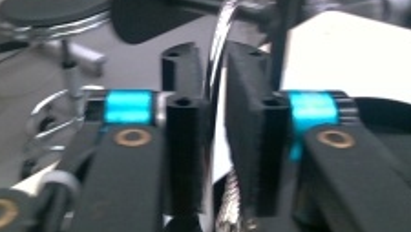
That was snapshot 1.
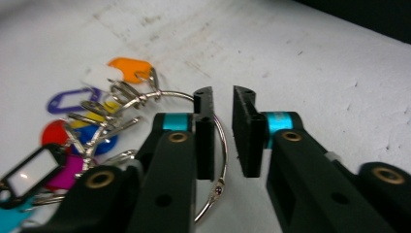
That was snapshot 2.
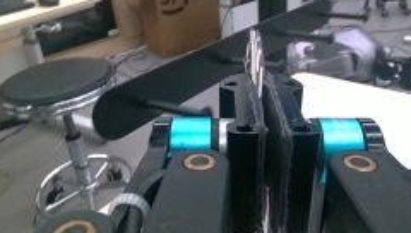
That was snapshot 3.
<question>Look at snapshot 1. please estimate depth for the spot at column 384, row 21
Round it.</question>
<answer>roughly 178 centimetres</answer>
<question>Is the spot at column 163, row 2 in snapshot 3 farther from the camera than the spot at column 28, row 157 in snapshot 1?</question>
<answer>yep</answer>
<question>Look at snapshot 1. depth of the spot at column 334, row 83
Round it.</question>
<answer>roughly 44 centimetres</answer>
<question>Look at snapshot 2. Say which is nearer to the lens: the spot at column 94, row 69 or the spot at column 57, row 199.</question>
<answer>the spot at column 57, row 199</answer>
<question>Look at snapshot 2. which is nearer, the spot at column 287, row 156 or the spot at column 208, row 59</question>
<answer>the spot at column 287, row 156</answer>
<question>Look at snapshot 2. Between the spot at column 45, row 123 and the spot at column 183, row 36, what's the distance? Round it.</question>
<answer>roughly 13 centimetres</answer>
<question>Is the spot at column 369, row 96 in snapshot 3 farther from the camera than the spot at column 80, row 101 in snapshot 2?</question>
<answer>yep</answer>
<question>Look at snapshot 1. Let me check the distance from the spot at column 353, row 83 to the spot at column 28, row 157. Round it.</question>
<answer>roughly 106 centimetres</answer>
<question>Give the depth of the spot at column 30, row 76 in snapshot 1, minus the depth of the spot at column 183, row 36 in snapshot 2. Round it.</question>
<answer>147 centimetres</answer>
